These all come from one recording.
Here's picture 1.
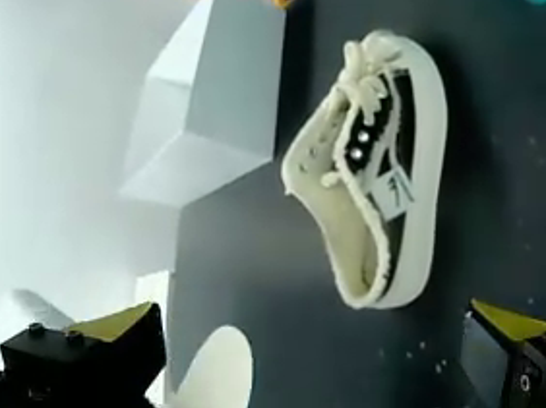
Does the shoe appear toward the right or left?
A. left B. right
B
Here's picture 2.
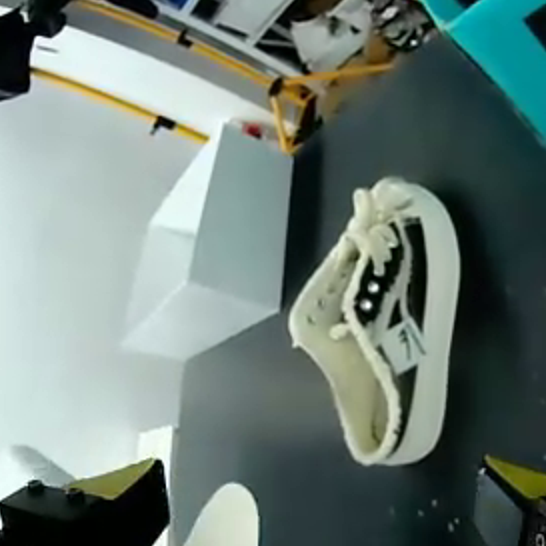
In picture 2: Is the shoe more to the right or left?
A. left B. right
B
